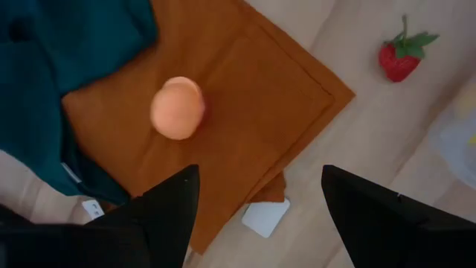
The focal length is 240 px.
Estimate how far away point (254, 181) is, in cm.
24.1
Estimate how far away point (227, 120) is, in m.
0.248
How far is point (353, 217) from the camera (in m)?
0.082
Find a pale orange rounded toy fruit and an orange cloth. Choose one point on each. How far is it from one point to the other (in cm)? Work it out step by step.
Pale orange rounded toy fruit: at (177, 107), depth ~ 21.7 cm
Orange cloth: at (275, 95), depth ~ 24.0 cm
Offset in the image plane ~ 9.3 cm
Depth offset = 24.0 - 21.7 = 2.3 cm
Straight-line distance = sqrt(offset in the image plane**2 + depth offset**2) = sqrt(9.3**2 + 2.3**2) = 9.6 cm
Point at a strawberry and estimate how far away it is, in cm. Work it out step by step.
Position in the image: (402, 53)
Edge pixels: (391, 41), (419, 61)
Size in pixels = sqrt((419 - 391)**2 + (61 - 41)**2) = 34 px
Real size ~ 2.8 cm
Depth = focal length * real size / size in pixels = 240 * 2.8 / 34 = 19.8 cm
